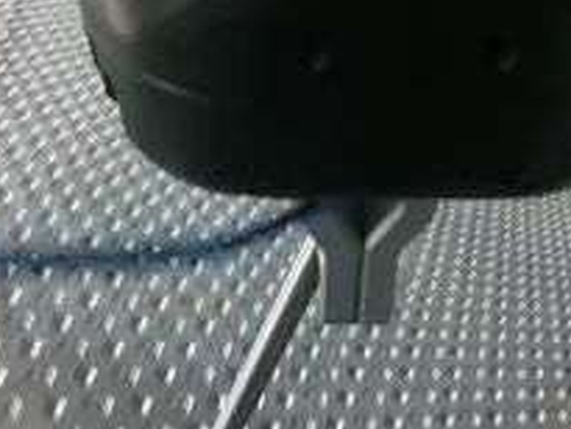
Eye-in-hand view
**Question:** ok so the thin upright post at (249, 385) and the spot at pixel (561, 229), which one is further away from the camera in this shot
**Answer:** the spot at pixel (561, 229)

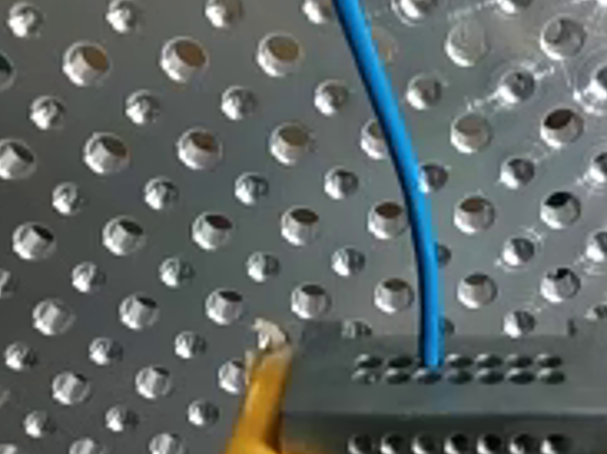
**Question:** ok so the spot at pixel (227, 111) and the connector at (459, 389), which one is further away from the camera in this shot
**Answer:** the spot at pixel (227, 111)

